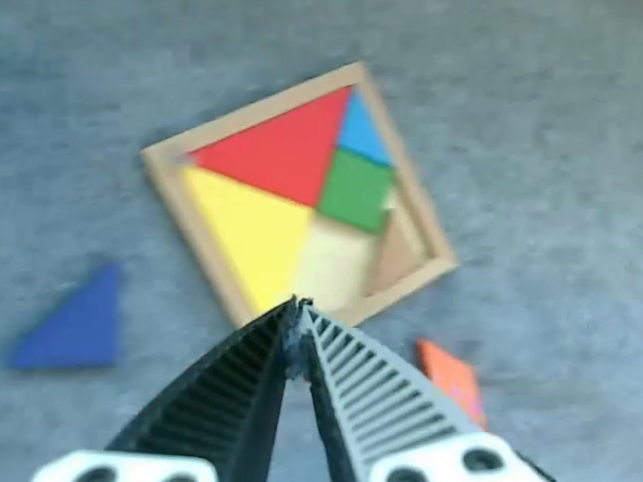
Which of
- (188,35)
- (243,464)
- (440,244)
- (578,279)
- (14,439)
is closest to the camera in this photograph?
(243,464)

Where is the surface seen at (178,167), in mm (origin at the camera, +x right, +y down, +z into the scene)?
(-65, -33, 225)

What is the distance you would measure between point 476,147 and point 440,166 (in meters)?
0.027

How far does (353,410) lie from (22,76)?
0.700 ft

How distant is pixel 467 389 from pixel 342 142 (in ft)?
0.493

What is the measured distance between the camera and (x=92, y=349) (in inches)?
8.40

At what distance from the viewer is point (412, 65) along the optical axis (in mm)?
271

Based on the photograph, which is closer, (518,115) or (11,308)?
(11,308)

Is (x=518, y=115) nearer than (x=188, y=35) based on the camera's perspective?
No

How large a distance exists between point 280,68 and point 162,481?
21.7cm

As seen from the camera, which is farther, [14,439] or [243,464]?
[14,439]

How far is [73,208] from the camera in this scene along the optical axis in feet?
0.725

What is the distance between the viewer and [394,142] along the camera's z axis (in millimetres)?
262

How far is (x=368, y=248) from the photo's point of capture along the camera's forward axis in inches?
9.99

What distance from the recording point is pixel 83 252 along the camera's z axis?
0.727 feet

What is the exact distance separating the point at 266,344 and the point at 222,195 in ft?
0.423

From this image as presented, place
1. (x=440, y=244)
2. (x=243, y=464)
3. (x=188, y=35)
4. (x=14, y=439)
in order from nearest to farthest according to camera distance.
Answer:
(x=243, y=464) < (x=14, y=439) < (x=188, y=35) < (x=440, y=244)

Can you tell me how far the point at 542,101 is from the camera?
0.970 feet

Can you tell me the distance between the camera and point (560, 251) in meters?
0.295

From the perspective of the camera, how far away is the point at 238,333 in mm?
116

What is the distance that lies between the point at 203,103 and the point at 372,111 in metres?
0.086

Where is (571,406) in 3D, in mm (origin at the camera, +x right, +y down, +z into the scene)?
(149, 99, 292)

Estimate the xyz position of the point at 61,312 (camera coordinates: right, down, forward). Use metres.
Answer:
(-0.110, 0.030, 0.210)
